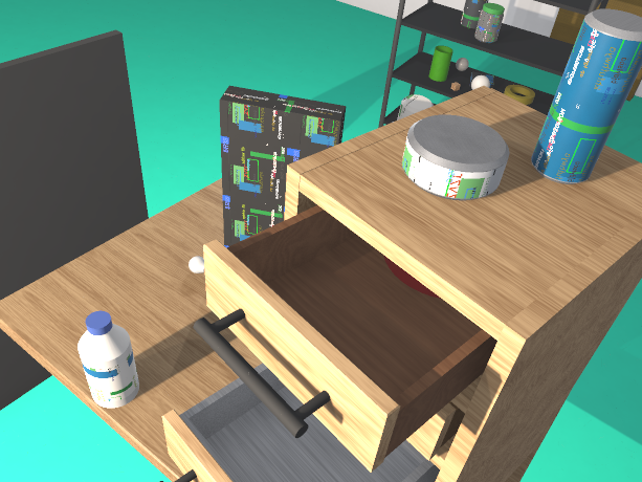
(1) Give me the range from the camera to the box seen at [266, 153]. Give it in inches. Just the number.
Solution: 37
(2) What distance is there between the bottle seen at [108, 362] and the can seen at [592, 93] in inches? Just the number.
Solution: 25
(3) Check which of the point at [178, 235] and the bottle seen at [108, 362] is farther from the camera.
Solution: point at [178, 235]
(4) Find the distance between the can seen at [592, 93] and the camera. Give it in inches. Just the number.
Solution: 18
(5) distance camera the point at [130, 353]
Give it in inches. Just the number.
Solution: 31
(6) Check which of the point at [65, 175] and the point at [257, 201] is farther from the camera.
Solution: point at [65, 175]
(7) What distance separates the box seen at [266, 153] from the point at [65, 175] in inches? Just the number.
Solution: 24
